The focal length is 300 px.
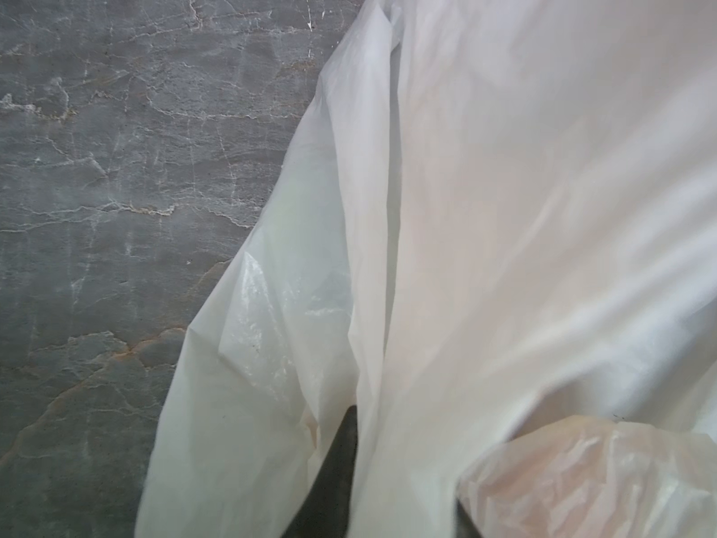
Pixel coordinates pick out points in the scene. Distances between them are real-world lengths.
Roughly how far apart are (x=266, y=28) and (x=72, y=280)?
0.564 feet

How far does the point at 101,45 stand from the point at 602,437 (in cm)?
31.1

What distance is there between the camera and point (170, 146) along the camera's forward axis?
0.174 meters

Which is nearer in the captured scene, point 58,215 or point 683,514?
point 683,514

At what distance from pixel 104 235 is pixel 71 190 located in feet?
0.101

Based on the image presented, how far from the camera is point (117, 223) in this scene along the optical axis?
0.164 m

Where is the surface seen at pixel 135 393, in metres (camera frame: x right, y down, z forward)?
(-0.101, 0.053, 0.148)

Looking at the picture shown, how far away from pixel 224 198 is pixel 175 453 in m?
0.115

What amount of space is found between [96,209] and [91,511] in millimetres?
129

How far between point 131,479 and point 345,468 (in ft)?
0.414

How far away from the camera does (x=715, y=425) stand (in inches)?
4.48

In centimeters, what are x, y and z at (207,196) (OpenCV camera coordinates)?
(-8.0, -3.7, 16.8)

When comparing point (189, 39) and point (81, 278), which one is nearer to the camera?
point (81, 278)

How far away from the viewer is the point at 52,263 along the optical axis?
0.159 metres

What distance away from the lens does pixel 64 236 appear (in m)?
0.162

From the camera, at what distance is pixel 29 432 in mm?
144

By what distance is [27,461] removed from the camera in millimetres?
142

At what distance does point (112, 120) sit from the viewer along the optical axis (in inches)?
6.95

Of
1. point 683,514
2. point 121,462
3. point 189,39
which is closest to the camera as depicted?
point 683,514

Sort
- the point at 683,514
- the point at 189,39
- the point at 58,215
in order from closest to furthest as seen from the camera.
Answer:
the point at 683,514 < the point at 58,215 < the point at 189,39

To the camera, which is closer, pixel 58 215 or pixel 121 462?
pixel 121 462

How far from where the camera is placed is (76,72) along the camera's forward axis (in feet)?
0.599

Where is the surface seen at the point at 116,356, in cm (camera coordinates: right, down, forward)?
(-11.2, 3.8, 15.1)
